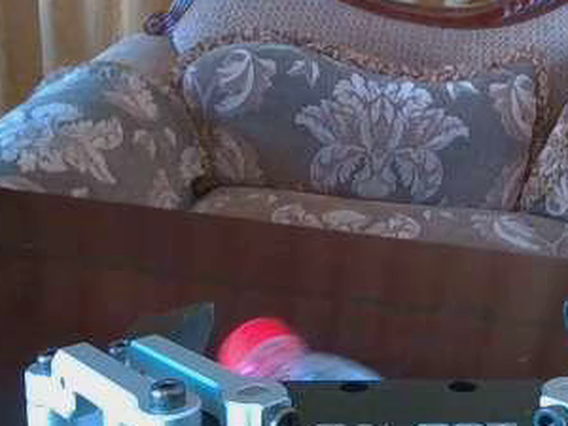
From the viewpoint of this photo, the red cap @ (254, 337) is 32.7 centimetres away.
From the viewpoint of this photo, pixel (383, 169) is 138.4 centimetres away.
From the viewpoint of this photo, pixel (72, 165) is 111.5 centimetres away.
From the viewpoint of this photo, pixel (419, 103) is 137.9 centimetres away.
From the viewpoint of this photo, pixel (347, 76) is 139.3 centimetres away.
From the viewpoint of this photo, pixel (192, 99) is 140.9 centimetres away.
